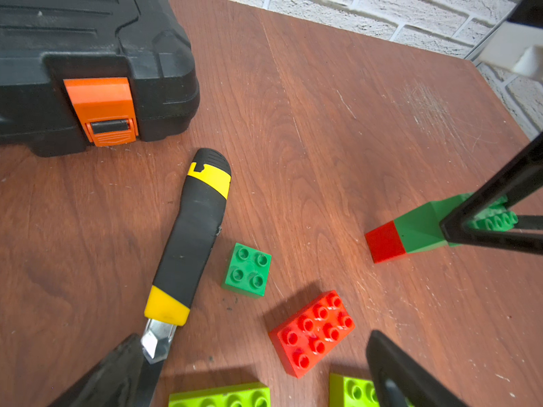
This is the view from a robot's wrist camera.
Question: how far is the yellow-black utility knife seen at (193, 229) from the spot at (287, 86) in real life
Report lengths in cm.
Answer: approximately 23.7 centimeters

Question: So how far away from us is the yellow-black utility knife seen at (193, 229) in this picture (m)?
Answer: approximately 0.175 meters

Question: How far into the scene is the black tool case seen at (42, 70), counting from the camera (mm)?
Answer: approximately 124 millimeters

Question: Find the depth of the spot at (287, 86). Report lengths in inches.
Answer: approximately 12.5 inches

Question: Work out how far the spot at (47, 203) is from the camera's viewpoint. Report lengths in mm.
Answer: approximately 160 millimeters

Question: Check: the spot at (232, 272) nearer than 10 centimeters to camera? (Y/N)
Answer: N

